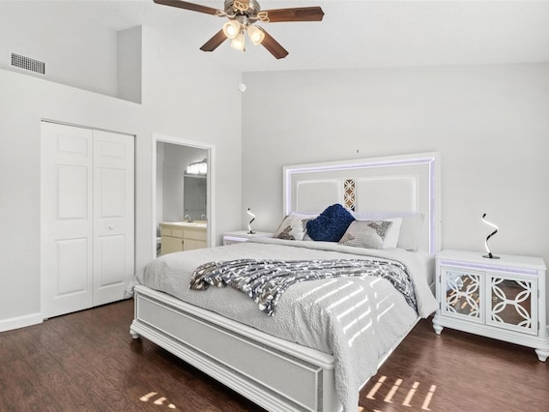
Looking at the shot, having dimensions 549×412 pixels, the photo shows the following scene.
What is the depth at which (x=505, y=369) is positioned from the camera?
2183 millimetres

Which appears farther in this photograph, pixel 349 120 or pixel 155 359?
pixel 349 120

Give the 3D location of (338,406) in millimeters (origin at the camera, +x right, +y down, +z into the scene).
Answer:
(319, 988, 1561)

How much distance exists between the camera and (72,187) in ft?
11.3

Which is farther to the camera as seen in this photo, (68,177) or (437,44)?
(68,177)

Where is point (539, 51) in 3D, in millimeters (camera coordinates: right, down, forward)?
(2206, -1280, 2565)

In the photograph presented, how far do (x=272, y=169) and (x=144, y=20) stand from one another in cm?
241

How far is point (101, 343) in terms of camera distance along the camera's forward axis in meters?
2.69

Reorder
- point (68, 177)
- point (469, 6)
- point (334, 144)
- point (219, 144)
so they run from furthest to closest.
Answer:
point (219, 144) > point (334, 144) > point (68, 177) > point (469, 6)

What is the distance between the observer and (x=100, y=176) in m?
3.65

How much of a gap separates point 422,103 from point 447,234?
141 cm

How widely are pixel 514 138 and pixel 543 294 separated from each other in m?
1.39

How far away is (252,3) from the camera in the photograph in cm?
239

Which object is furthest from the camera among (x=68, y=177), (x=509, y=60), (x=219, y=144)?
(x=219, y=144)

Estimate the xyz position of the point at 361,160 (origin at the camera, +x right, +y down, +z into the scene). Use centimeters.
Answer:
(104, -55, 378)

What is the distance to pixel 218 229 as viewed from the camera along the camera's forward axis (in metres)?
4.85

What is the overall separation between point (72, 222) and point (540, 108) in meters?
4.67

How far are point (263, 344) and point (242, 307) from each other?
0.25m

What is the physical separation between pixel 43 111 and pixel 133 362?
8.32ft

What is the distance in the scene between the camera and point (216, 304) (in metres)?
2.04

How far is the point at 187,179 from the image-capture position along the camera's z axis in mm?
6329

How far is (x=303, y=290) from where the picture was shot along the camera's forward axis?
174cm

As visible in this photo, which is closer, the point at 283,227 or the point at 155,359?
the point at 155,359
